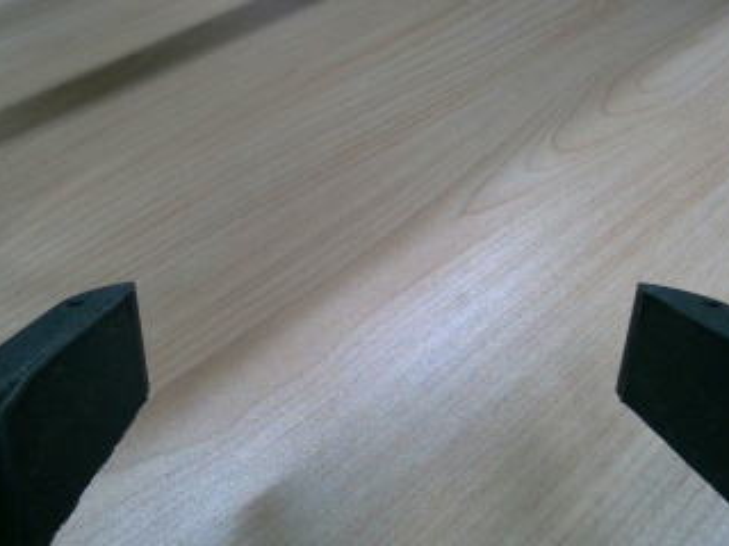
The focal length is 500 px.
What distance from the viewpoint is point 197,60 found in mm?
259

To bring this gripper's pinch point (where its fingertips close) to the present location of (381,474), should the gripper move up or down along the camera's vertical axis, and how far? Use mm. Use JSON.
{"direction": "down", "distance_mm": 38}

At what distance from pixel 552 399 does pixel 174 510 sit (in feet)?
0.305

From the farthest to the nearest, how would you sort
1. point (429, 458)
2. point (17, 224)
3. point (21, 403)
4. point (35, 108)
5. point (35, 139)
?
point (35, 108)
point (35, 139)
point (17, 224)
point (429, 458)
point (21, 403)

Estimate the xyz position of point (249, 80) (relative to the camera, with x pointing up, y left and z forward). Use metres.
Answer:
(0.094, 0.057, 0.239)

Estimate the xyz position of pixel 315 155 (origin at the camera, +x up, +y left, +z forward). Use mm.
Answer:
(46, 20, 194)

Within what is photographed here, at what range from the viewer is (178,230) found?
17.3cm

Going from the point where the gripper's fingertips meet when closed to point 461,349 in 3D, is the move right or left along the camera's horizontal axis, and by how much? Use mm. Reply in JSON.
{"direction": "right", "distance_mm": 24}

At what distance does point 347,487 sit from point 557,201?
111 mm

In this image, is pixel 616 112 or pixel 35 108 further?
pixel 35 108

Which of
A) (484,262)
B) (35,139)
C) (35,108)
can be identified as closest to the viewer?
(484,262)

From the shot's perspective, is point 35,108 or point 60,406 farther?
point 35,108

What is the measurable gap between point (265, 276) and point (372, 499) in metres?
0.075

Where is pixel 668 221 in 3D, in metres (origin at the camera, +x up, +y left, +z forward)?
(0.015, -0.091, 0.154)

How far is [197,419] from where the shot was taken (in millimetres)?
126

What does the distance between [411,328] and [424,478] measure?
40 mm

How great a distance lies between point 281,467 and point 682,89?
20.0 cm

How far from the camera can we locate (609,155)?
176mm

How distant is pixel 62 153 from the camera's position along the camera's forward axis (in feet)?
0.702

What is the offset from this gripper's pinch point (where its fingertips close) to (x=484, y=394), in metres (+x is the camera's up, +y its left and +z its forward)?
(-0.022, -0.027, 0.010)

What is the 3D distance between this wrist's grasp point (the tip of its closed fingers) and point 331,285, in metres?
0.039

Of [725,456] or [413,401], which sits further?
[413,401]

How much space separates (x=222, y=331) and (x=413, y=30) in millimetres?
192

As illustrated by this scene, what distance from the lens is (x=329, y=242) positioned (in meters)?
0.163

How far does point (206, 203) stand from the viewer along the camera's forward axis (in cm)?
18.1

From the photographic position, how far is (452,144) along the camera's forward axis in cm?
18.9

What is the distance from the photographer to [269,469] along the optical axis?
0.116 meters
